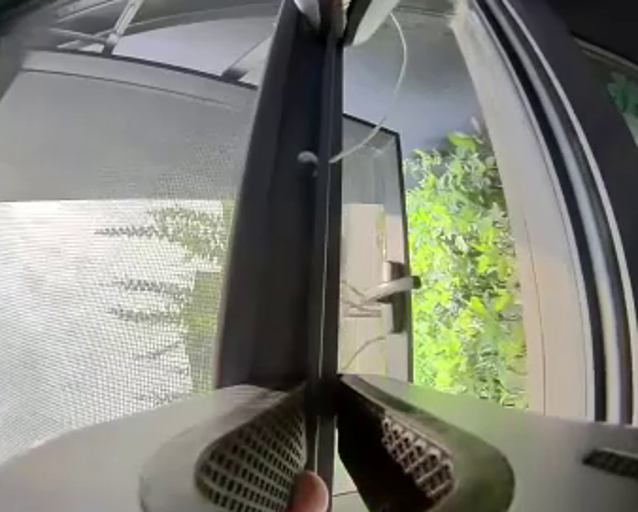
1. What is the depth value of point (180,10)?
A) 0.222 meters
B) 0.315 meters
B
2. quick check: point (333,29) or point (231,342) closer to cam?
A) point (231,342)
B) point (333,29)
A
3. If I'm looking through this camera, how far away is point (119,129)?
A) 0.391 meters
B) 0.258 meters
A
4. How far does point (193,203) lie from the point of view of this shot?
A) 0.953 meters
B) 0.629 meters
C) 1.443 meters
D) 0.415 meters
D
